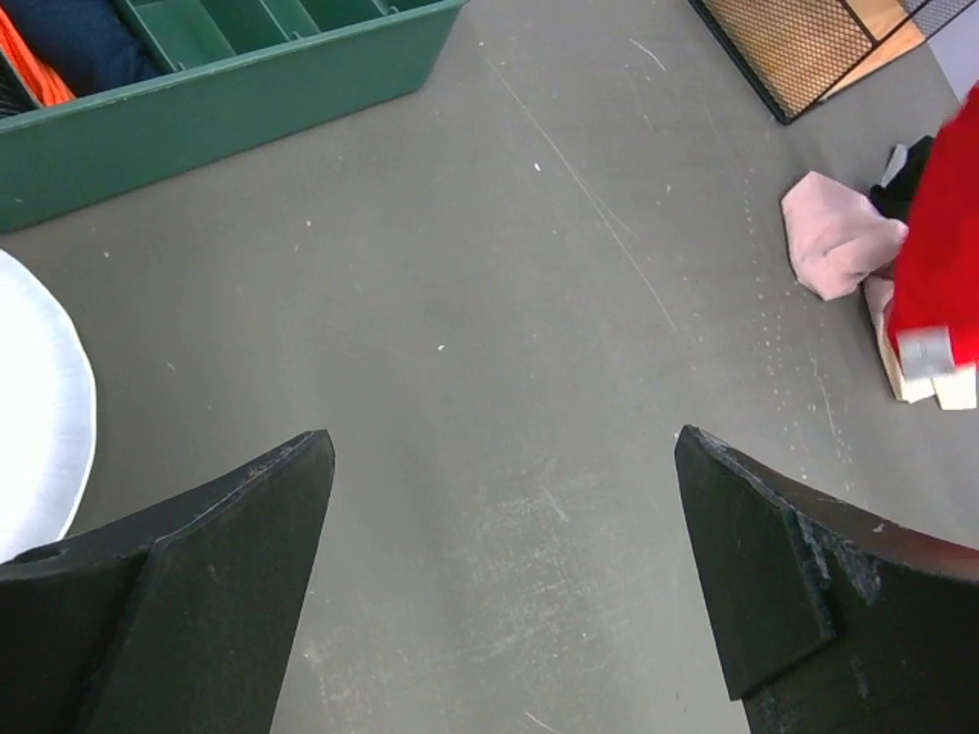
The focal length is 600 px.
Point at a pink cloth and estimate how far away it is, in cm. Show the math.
Location: (842, 240)
Endpoints: (782, 205), (876, 270)
Span in the image = sqrt((876 - 782)**2 + (270 - 205)**2) = 114 px
True span ~ 9.2 cm
Depth = focal length * true span / span in the image = 600 * 9.2 / 114 = 48.4 cm
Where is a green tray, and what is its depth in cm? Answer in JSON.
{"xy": [266, 69], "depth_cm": 29.2}
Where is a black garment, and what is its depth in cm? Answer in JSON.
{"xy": [892, 199], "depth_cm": 53.1}
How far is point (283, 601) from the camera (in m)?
0.118
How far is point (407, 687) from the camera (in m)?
0.298
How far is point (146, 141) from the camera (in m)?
0.288
